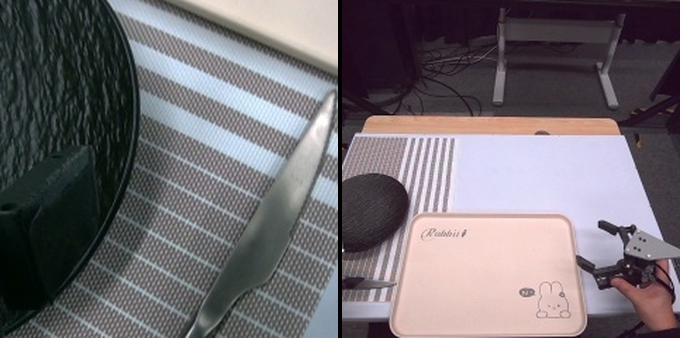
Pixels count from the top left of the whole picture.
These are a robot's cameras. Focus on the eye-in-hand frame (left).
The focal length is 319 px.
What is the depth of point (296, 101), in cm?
16.0
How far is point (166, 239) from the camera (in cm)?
15.3
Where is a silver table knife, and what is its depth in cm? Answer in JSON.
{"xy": [281, 220], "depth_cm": 14.8}
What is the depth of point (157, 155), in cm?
16.0
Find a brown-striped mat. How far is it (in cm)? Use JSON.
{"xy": [215, 139], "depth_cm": 15.9}
